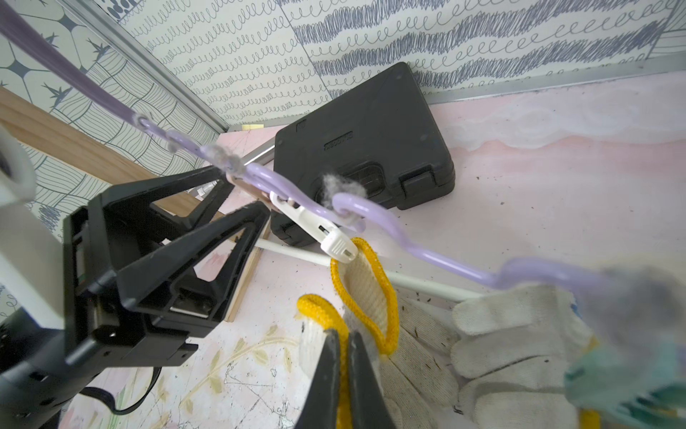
Question: Looking at this photo, what's the depth of the surface at [79, 343]?
1) 0.064 meters 2) 0.037 meters 3) 0.193 meters 4) 0.111 meters
Answer: 4

Question: Distance from camera to the surface at [79, 178] minus distance to the surface at [271, 322]: what is it?
1) 0.144 meters 2) 0.222 meters
Answer: 1

Question: What's the camera's distance to the surface at [543, 38]?
1) 0.279 meters 2) 0.509 meters
Answer: 1

Question: The surface at [533, 144] vs the surface at [523, 389]: is the first one nearer the camera?
1) Yes 2) No
Answer: 2

